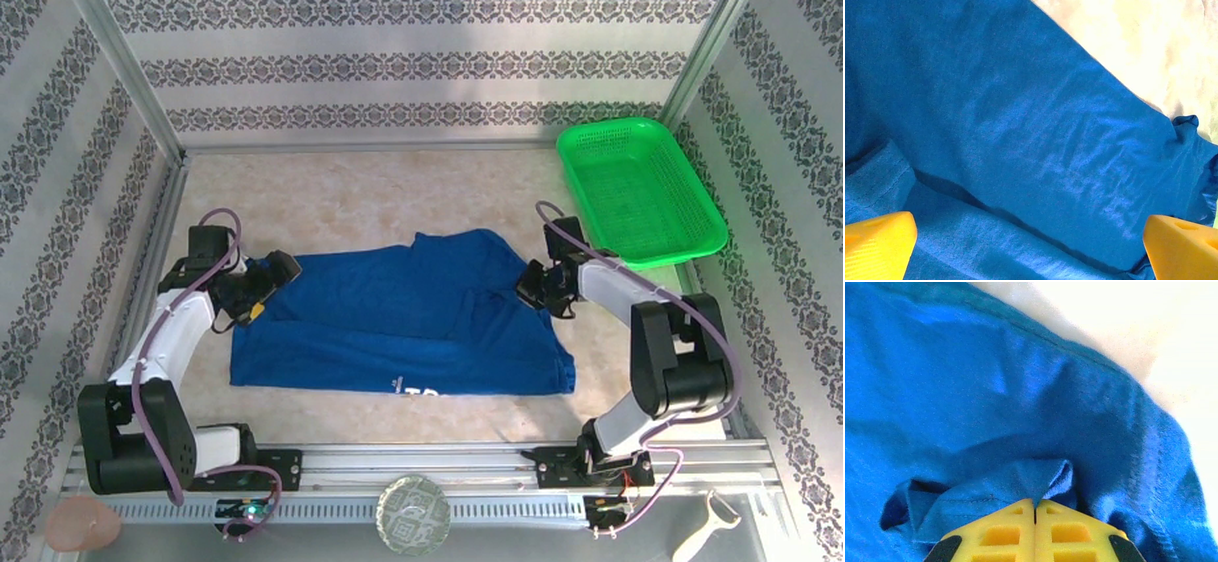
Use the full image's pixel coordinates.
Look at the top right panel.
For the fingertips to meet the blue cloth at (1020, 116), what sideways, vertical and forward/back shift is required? Left by 0.8cm; up by 0.8cm; forward by 11.0cm.
